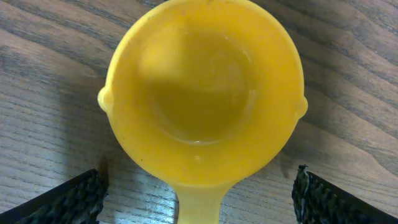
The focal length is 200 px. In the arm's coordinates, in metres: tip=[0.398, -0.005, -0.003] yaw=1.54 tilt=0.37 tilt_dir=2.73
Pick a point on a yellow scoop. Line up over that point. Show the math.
Yellow scoop: pixel (202, 94)
Spot straight below the gripper: (198, 183)
Offset right in the image ~ 0.002 m
Offset up in the image ~ 0.042 m
Image right, in the arm's axes = (cos(yaw), sin(yaw)) = (cos(1.54), sin(1.54)) = (0.031, 1.000)
Image up, in the arm's axes = (-sin(yaw), cos(yaw)) = (-1.000, 0.031)
Move = offset right * image right + offset up * image up = 0.002 * (0.031, 1.000) + 0.042 * (-1.000, 0.031) = (-0.042, 0.003) m
Target = tip + move = (0.398, -0.005) + (-0.042, 0.003) = (0.356, -0.002) m
Length of the move = sqrt((-0.042)**2 + 0.003**2) = 0.042 m
Lined up to begin with (within 0.02 m)? 0.042 >= 0.02, so no
